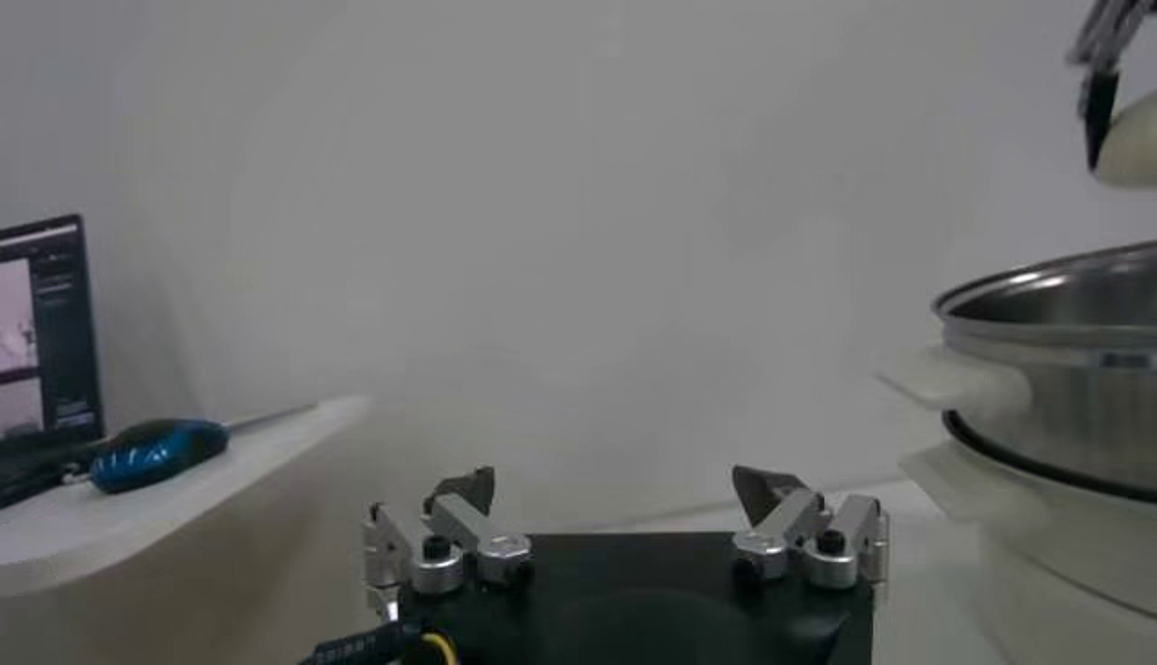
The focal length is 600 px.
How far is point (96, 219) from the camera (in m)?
0.668
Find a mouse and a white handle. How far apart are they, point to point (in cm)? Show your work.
Mouse: pixel (163, 447), depth ≈ 39.5 cm
White handle: pixel (946, 380), depth ≈ 30.2 cm
Difference across the image ≈ 47.1 cm
Depth difference = 39.5 − 30.2 = 9.3 cm
Distance = √(difference across the image² + depth difference²) = √(47.1² + 9.3²) = 48.0 cm
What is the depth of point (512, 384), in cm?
64.7
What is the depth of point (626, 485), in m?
0.650
